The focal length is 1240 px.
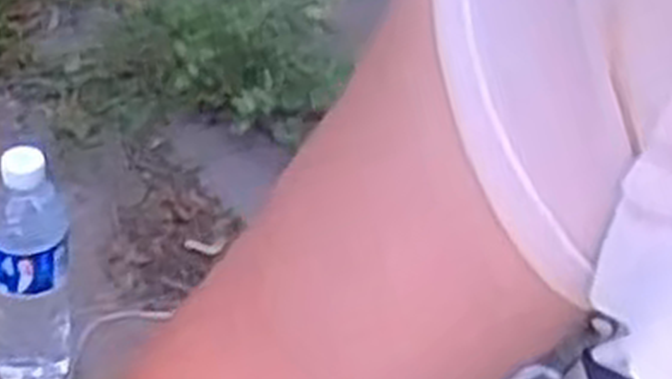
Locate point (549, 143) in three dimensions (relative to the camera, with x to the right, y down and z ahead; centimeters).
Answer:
(4.6, -1.0, 27.3)

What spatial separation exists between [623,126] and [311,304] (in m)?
0.107

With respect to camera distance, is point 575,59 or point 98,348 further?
point 98,348

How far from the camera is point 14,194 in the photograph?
0.885m

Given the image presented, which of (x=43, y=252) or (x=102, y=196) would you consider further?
(x=102, y=196)

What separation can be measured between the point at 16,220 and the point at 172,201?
0.996 feet

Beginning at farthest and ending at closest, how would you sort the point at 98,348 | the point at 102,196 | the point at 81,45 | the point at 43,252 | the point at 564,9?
the point at 81,45 → the point at 102,196 → the point at 98,348 → the point at 43,252 → the point at 564,9

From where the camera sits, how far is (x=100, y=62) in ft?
4.260

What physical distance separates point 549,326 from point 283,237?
7.7cm

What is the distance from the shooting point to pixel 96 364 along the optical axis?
101.5cm

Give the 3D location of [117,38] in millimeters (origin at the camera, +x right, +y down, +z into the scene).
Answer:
(-237, -164, 1324)

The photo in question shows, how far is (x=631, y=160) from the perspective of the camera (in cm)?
26.2

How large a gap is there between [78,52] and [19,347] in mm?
412

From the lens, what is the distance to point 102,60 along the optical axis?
1302 mm

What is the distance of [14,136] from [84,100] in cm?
8.4

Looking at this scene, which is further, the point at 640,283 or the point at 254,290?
the point at 254,290

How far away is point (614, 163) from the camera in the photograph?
266 mm

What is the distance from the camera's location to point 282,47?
121.2 cm

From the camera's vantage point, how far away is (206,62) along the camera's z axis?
1.173m

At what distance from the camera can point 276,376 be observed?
1.095 feet

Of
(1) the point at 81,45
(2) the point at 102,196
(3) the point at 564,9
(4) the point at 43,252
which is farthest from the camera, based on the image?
(1) the point at 81,45

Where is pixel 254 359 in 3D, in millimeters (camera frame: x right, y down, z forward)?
(-22, 47, 340)

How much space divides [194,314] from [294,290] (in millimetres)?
43
